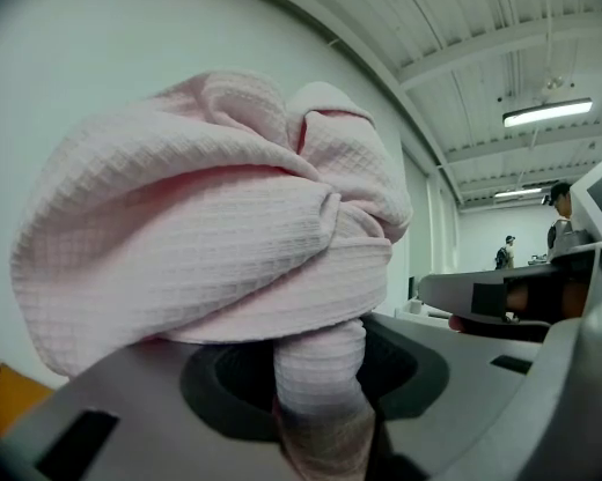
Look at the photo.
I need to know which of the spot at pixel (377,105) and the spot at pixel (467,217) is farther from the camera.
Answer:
the spot at pixel (467,217)
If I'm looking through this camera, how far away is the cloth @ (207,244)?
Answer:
6.0 cm
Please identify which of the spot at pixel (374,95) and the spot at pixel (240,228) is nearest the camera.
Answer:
the spot at pixel (240,228)
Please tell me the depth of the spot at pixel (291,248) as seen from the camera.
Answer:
6.6 cm
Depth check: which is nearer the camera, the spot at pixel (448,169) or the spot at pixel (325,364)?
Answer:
the spot at pixel (325,364)
